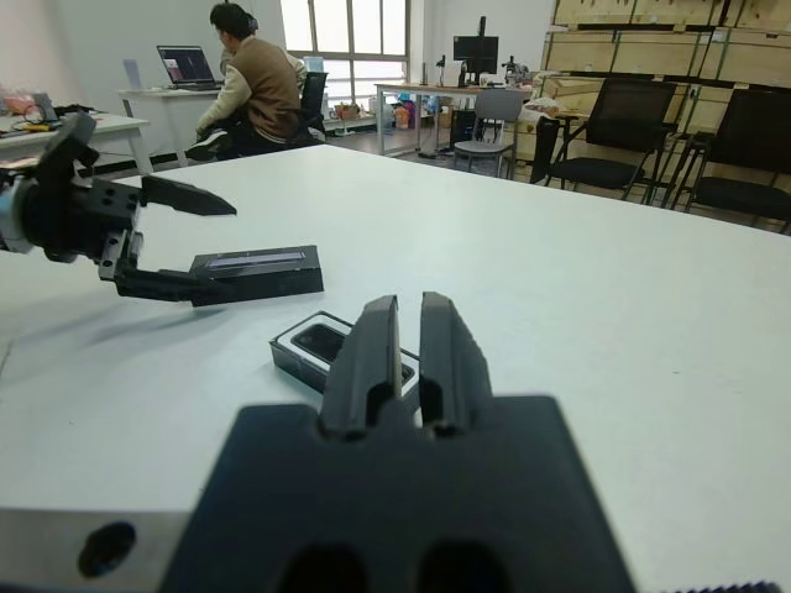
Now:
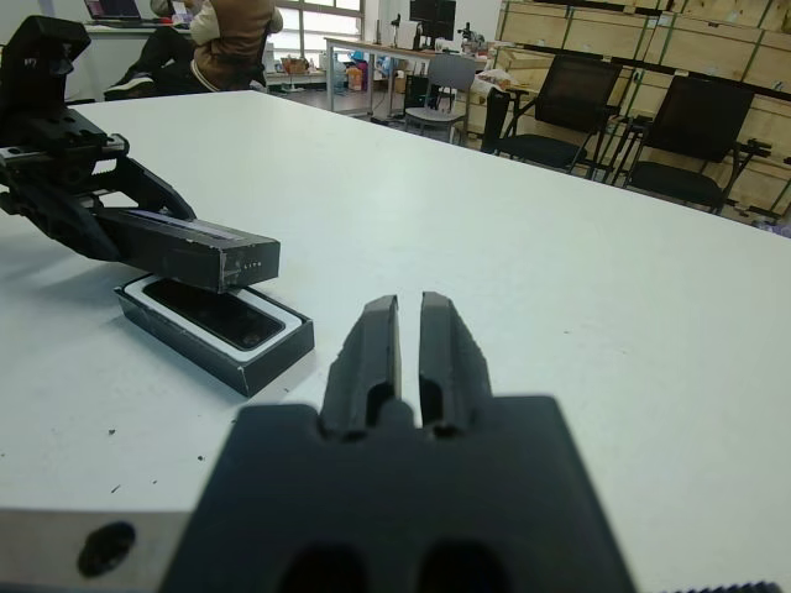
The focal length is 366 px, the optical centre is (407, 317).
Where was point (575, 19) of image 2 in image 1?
[622, 42]
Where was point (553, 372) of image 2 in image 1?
[672, 418]
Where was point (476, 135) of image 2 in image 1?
[525, 162]
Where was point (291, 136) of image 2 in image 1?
[367, 186]
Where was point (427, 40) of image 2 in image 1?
[471, 76]
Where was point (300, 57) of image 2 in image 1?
[352, 103]
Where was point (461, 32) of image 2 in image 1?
[505, 66]
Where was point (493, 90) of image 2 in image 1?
[542, 119]
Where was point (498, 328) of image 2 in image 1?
[607, 371]
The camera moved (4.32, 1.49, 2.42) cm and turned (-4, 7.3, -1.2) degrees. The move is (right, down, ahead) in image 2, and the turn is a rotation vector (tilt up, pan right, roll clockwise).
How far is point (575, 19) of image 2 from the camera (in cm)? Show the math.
Same point in image 1: (622, 42)
Lens distortion: small
Without the rotation = (622, 42) rotated by (4, -7.3, 1.2) degrees = (579, 24)
Shift in y = 24 - 19 = 5 px, too small to triangulate
Estimated depth ≈ 237.7 cm
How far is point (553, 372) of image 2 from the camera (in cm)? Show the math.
Same point in image 1: (672, 418)
Lens distortion: small
Without the rotation = (672, 418) rotated by (4, -7.3, 1.2) degrees = (601, 389)
Shift in x = 601 - 553 = 48 px
Pixels from centre = 601 - 407 = 194 px
Depth = (focal length * move right - pixels from centre * move ahead) / shift = (366 * 4.32 - 194 * 2.42) / 48 = (1581.12 - 469.48) / 48 = 1111.64 / 48 = 23.2 cm
